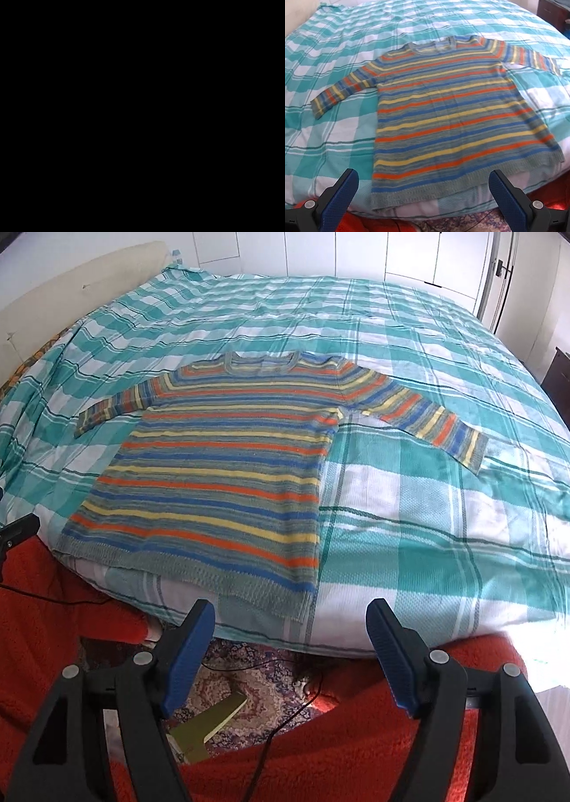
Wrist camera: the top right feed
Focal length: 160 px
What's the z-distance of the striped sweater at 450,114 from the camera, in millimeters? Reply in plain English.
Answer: Measured from the camera, the striped sweater at 450,114 is 341 millimeters away.
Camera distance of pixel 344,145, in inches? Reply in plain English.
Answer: Pixel 344,145 has a depth from the camera of 12.7 inches.
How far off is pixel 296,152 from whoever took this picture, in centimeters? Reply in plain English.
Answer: Along the camera's viewing axis, pixel 296,152 is 32.1 centimeters out.
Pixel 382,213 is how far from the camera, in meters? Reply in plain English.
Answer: The camera is separated from pixel 382,213 by 0.237 meters.
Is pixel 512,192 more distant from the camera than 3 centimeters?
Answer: Yes
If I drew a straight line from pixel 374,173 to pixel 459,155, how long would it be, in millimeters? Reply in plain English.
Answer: distance from pixel 374,173 to pixel 459,155 is roughly 159 millimeters
